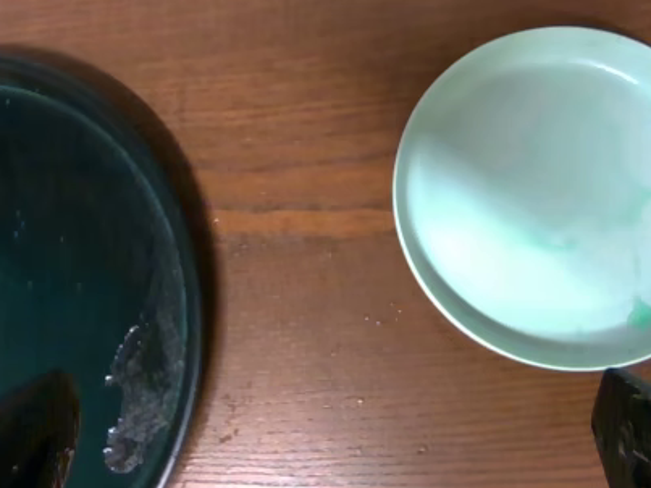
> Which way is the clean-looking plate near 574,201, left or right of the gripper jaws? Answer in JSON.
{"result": "right"}
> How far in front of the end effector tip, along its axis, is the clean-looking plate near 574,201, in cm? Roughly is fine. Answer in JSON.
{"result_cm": 21}
